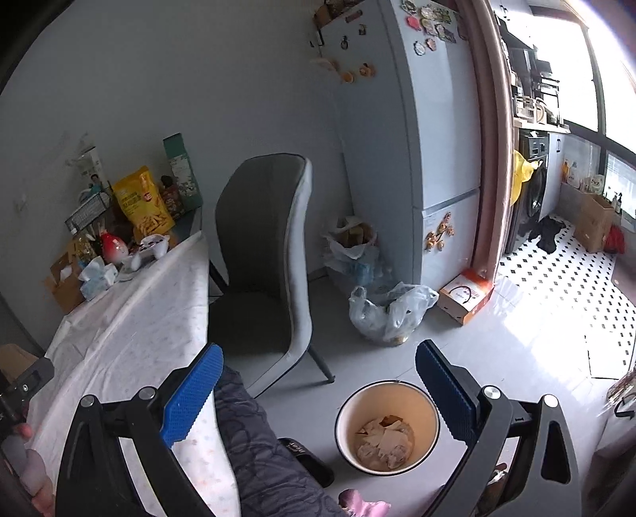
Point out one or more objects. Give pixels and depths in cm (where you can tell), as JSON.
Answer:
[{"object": "clear plastic bag", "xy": [387, 313]}, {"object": "round trash bin", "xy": [388, 426], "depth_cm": 62.0}, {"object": "grey chair", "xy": [270, 254]}, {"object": "table", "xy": [131, 318], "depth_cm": 42.6}, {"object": "fridge", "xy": [417, 119], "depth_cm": 62.6}, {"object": "box", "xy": [465, 296], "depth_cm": 104.8}]

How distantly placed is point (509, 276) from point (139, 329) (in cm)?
175.9

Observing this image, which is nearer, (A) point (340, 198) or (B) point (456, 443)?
(B) point (456, 443)

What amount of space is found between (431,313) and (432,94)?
101.1cm

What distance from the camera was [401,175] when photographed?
0.840 meters

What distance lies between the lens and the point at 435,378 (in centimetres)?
8.6

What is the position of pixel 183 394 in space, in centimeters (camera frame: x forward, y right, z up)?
(6.9, -4.8, -4.3)

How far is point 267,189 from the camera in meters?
0.661

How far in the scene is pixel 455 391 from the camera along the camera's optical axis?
0.227 feet

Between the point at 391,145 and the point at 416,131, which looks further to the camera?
the point at 391,145

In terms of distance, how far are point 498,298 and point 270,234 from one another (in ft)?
4.079

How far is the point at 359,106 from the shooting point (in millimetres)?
821

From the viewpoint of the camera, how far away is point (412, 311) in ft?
3.179

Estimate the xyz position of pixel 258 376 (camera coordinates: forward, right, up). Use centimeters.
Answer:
(60.2, -15.9, -27.9)

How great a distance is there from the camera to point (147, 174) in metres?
0.694

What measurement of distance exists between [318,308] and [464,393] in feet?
4.251

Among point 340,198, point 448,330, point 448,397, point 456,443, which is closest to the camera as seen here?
point 448,397

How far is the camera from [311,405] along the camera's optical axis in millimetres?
924
